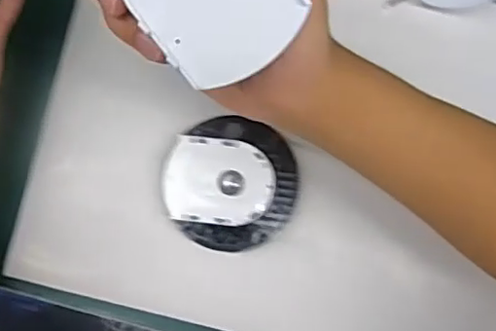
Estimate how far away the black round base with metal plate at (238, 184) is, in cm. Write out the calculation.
Endpoints: (160, 184), (300, 184)
Physical size ≈ 10.2 cm
Size in pixels = 300 - 160 = 140 px
Focal length ≈ 610 px
Depth = focal length × physical size / size in pixels = 610 × 10.2 / 140 = 44.4 cm
